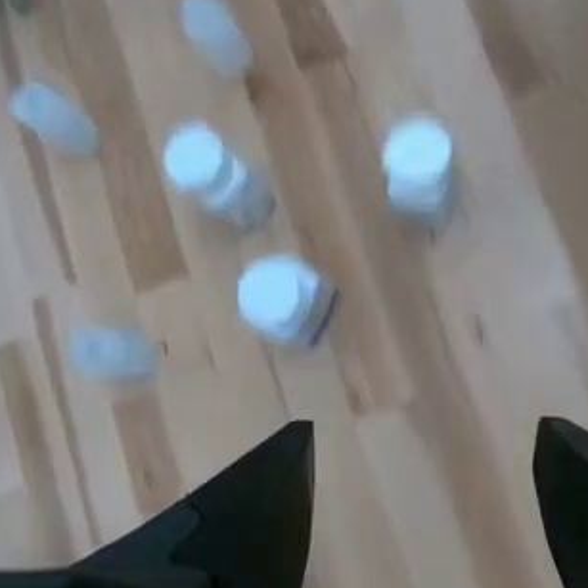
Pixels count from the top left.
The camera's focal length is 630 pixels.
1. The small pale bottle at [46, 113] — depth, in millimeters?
445
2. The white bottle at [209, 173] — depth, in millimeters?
384
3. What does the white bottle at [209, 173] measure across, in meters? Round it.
0.04
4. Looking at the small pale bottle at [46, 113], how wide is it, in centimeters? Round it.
4
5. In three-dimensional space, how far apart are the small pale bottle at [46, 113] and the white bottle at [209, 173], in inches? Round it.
6
